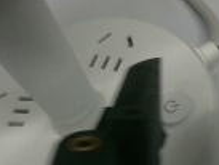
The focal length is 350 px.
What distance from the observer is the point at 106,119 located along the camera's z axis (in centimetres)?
8.0

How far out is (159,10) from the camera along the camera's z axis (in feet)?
0.721

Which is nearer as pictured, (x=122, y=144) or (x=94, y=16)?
(x=122, y=144)

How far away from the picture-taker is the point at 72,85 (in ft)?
0.431

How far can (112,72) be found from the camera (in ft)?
0.532

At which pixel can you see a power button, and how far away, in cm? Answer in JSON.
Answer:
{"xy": [173, 106], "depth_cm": 14.3}

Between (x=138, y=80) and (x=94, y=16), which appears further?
(x=94, y=16)

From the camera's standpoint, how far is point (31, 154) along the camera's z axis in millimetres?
150

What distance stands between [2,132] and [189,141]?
0.264 ft

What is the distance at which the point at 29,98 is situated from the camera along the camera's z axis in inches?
6.57

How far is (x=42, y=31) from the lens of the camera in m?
0.111

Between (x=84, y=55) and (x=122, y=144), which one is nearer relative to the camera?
(x=122, y=144)

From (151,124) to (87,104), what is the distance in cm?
6.6

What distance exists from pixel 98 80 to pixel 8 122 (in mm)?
42

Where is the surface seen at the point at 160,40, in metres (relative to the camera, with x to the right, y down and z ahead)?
(0.025, -0.020, 0.165)

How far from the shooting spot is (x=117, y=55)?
0.549ft

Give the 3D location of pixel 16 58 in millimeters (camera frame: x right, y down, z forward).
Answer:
(-27, -7, 114)

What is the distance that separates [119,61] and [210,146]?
2.33 inches
